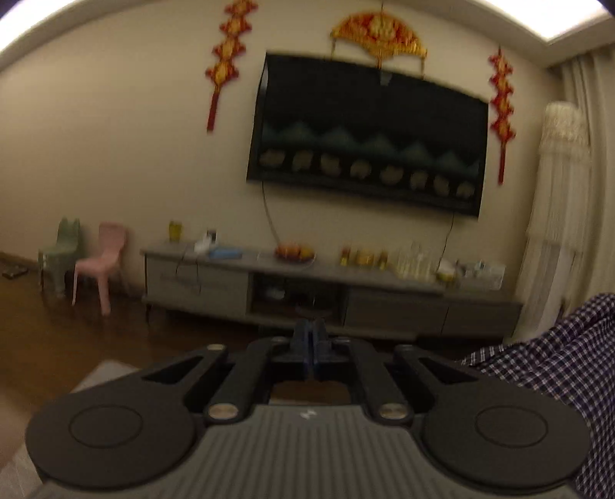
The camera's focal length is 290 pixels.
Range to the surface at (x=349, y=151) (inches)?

55 inches.

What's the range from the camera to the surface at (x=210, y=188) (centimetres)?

157 centimetres.

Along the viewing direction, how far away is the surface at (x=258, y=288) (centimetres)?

150 centimetres.

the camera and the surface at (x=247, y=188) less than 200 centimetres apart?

Yep.

